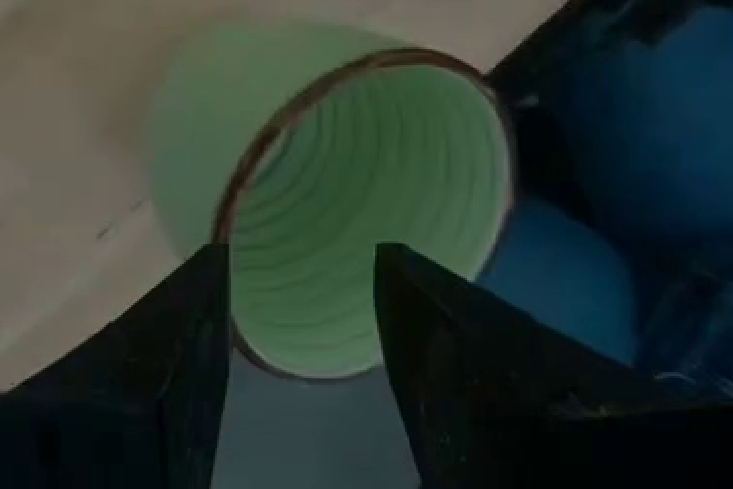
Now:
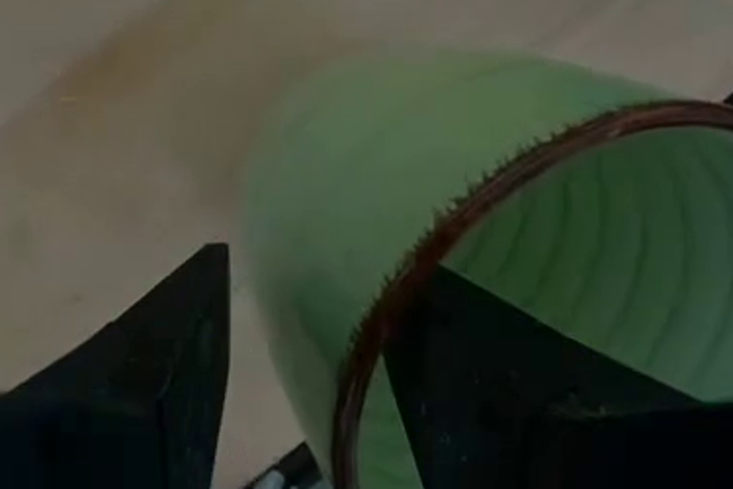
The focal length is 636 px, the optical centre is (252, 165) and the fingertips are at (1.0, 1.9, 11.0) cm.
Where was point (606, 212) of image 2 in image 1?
[382, 133]
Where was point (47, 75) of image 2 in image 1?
out of view
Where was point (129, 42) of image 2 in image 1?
[34, 10]
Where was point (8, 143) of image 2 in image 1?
out of view
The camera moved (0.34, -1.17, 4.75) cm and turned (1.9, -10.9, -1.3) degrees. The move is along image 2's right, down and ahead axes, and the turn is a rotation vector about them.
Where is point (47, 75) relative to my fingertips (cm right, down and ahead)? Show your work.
Same point in image 1: out of view, so can't triangulate
Depth by eye ≈ 16.3 cm
Right of the camera = (x − centre x) × depth / focal length = (47 − 252) × 16.3 / 636 = -5.3 cm
Down from the camera = (y − centre y) × depth / focal length = (75 − 165) × 16.3 / 636 = -2.3 cm
Offset = (right, down, depth) − fingertips = (-5.3, -2.3, 16.3) − (1.0, 1.9, 11.0) = (-6.3, -4.2, 5.3) cm
Would closing now pinch that exact spot? no
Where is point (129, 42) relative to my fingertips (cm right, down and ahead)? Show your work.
Same point in image 1: (34, 10)
Lens distortion: small
Corrected for the turn = (34, 10) rotated by (-1.9, 10.9, 1.3) degrees = (167, 35)
Shift in x = 167 − 129 = 38 px
Pixels from centre = 167 − 252 = -85 px
Depth = (focal length × move right − pixels from centre × move ahead) / shift = (636 × 0.34 − (-85) × 4.75) / 38 = (216.24 − (-403.75)) / 38 = 619.99 / 38 = 16.3 cm
Right of the camera = (x − centre x) × depth / focal length = (129 − 252) × 16.3 / 636 = -3.2 cm
Down from the camera = (y − centre y) × depth / focal length = (42 − 165) × 16.3 / 636 = -3.2 cm
Offset = (right, down, depth) − fingertips = (-3.2, -3.2, 16.3) − (1.0, 1.9, 11.0) = (-4.2, -5.1, 5.3) cm
Would closing now pinch that exact spot? no
